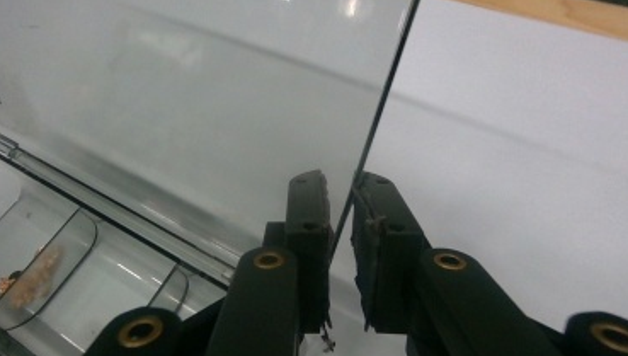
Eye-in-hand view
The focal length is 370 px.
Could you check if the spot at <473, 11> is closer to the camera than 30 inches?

Yes

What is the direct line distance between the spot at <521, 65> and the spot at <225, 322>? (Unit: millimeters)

248

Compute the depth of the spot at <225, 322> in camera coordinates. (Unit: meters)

0.055

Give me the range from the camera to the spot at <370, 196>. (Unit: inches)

3.7

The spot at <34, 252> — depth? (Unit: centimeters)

18.0

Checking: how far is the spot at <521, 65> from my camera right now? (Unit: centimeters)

23.5

